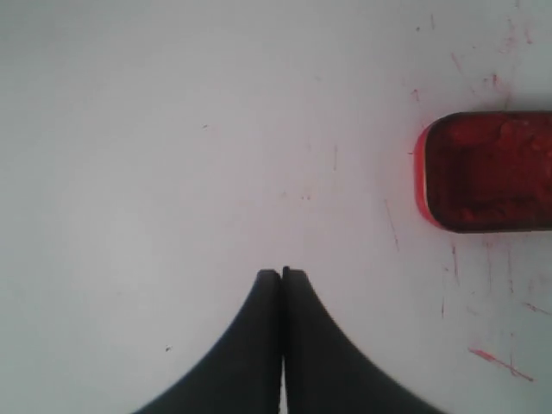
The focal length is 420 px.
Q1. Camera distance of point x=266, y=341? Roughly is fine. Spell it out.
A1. eight centimetres

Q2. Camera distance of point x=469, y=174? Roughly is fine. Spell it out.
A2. thirty-one centimetres

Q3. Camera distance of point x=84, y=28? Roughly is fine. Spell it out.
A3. thirty-one centimetres

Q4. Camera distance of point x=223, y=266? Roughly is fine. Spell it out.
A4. thirty centimetres

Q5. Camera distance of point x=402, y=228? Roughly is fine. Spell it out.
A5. thirty-one centimetres

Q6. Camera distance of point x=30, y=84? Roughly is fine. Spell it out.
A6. thirty-one centimetres

